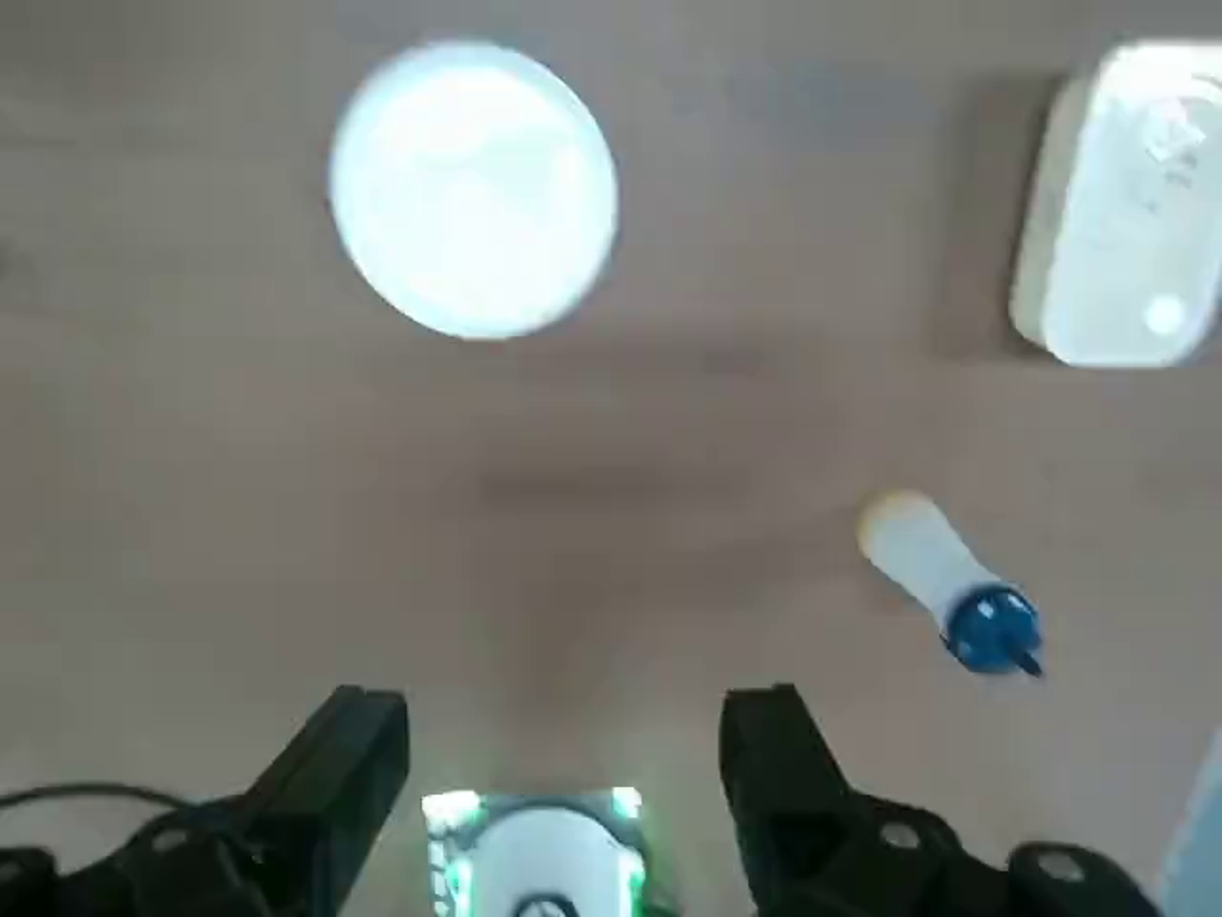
* **the dark blue cap at (995, 639) width across:** 56 mm
* **the dark blue cap at (995, 639) depth (from camera):** 467 mm
